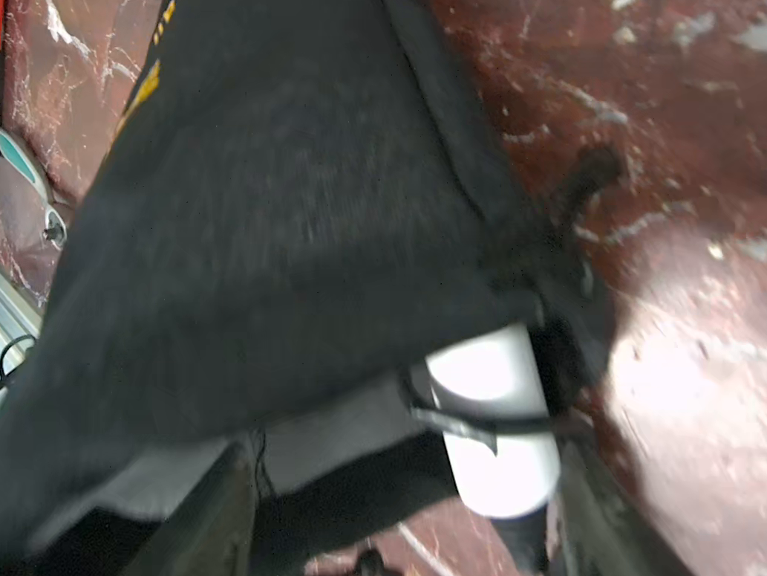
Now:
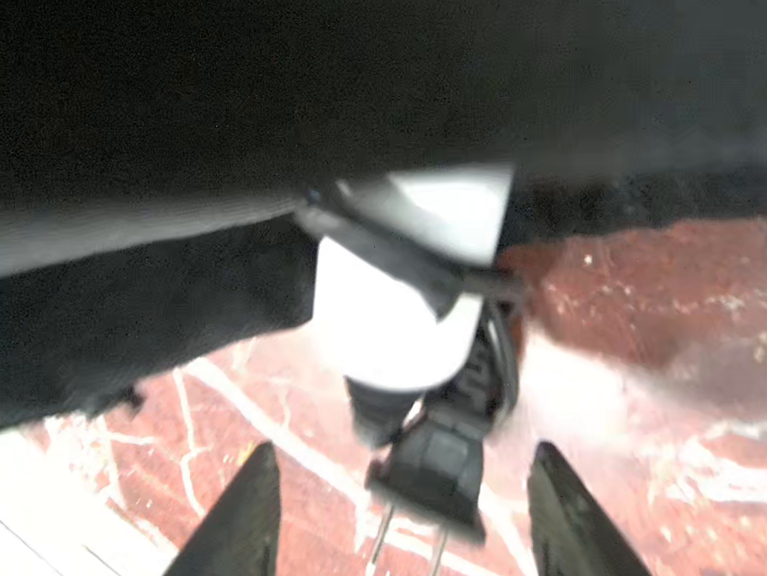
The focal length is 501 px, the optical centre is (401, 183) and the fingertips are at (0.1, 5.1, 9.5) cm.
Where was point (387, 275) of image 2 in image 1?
[475, 440]
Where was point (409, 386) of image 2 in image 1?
[523, 510]
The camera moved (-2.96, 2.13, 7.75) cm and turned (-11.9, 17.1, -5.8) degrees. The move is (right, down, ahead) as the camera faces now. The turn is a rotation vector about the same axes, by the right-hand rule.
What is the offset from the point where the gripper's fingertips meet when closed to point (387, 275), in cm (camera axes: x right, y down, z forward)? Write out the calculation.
Same point in image 1: (475, 440)
Lens distortion: small
Corrected for the turn = (475, 440) rotated by (11.9, -17.1, 5.8) degrees = (305, 319)
Disparity in x = 305 - 387 = -82 px
Pixels from centre = 305 - 401 = -96 px
Depth = (focal length · move right - pixels from centre · move ahead) / disparity = (501 · (-2.96) - (-96) · 7.75) / (-82) = (-1482.96 - (-744)) / (-82) = -738.96 / (-82) = 9.0 cm
Right of the camera ≈ -0.2 cm
Down from the camera ≈ 1.5 cm
Offset = (right, down, depth) - fingertips = (-0.2, 1.5, 9.0) - (0.1, 5.1, 9.5) = (-0.3, -3.6, -0.5) cm
Would the fingertips close on that exact spot? no
